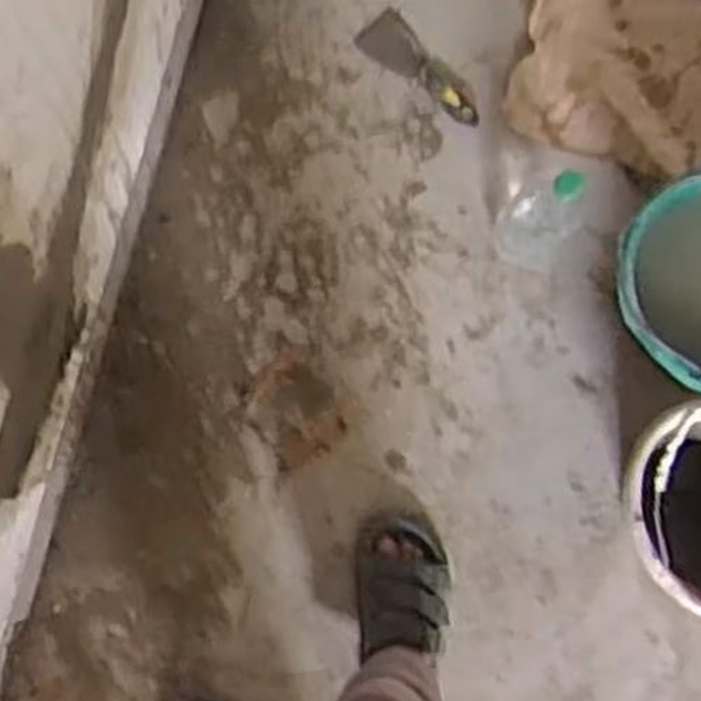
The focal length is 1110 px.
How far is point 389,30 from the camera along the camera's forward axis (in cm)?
153.5

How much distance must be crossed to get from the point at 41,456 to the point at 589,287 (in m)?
0.726

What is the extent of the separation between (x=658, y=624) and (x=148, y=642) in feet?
2.112

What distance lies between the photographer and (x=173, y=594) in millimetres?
1410

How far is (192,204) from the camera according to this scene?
147.2 centimetres

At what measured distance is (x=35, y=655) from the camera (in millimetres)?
1387

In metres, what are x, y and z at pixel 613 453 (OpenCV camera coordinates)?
(0.341, 0.134, 1.464)

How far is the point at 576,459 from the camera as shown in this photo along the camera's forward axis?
4.775ft

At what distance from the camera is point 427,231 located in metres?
1.491

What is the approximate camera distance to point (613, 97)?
5.035 feet

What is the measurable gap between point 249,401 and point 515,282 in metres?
0.382

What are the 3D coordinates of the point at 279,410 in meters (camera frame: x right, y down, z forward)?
(-0.093, 0.077, 1.432)

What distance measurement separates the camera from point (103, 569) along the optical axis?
140.7 cm

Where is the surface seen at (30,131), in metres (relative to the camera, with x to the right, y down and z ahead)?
(-0.271, -0.185, 0.921)

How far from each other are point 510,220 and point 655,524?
1.391 feet

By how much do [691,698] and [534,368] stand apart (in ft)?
1.507

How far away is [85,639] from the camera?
1.393m

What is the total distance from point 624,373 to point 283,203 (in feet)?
1.658
